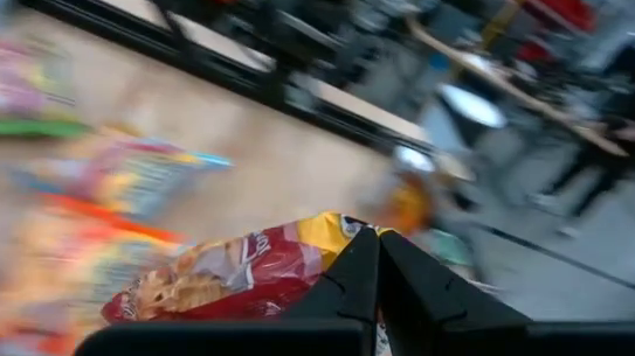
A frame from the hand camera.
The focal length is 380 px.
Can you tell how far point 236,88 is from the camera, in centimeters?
Roughly 63.7 cm.
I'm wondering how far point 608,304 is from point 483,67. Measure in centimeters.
Roughly 189.1 cm.
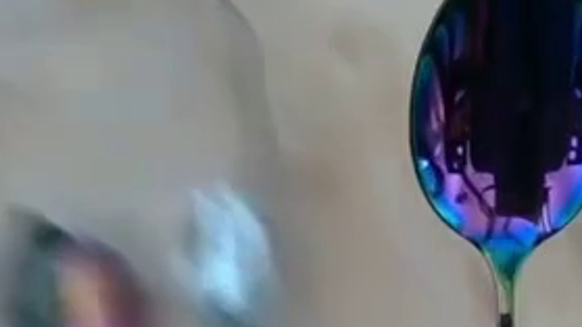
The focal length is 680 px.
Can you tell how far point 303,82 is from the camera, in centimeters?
Roughly 35.5 cm.
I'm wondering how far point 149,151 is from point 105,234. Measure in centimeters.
Roughly 4.7 cm.
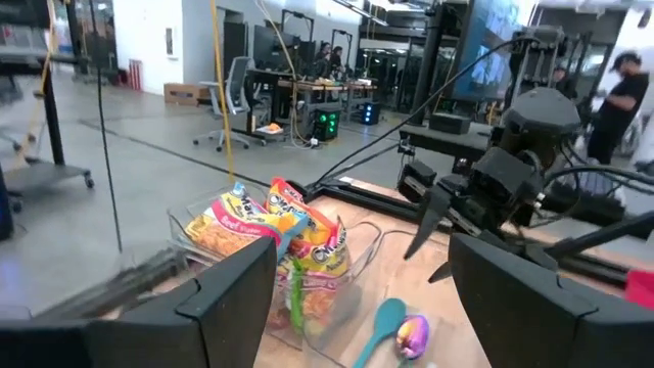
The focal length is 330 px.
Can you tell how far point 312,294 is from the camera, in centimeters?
Roughly 37.9 cm.
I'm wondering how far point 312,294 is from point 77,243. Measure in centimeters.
Roughly 220.1 cm.
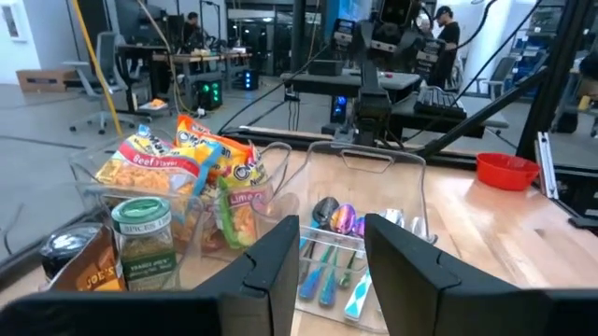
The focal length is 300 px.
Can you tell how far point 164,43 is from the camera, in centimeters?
Roughly 422.7 cm.
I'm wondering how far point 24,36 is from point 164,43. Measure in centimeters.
Roughly 255.0 cm.
